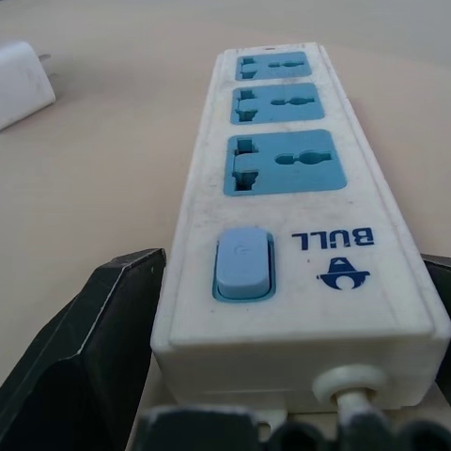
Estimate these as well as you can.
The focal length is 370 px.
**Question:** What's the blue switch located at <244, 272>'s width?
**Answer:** 1.1cm.

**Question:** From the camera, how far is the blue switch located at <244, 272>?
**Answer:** 7.2cm.

